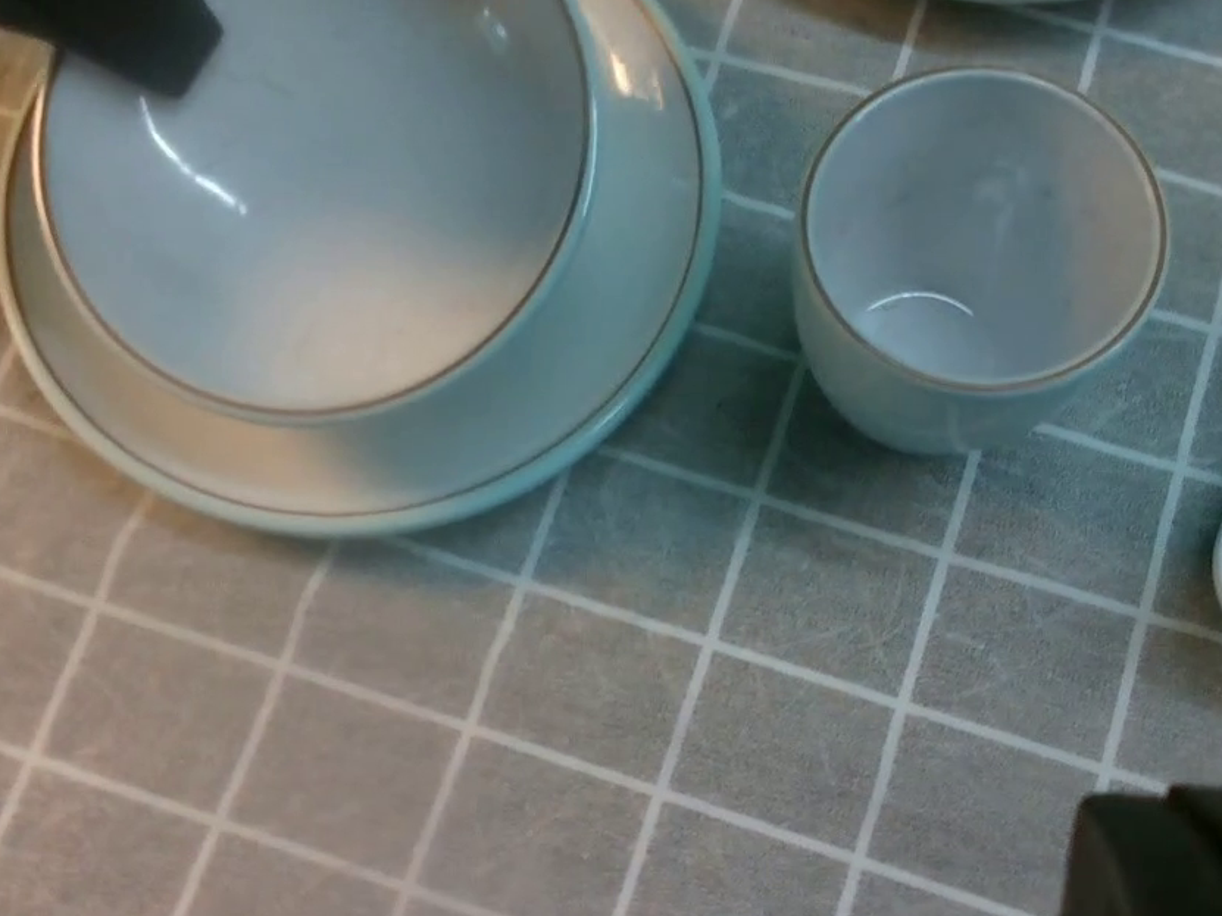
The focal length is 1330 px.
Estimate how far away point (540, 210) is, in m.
0.32
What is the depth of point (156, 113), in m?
0.33
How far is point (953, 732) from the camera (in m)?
0.32
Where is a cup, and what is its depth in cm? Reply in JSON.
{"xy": [984, 230], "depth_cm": 31.8}
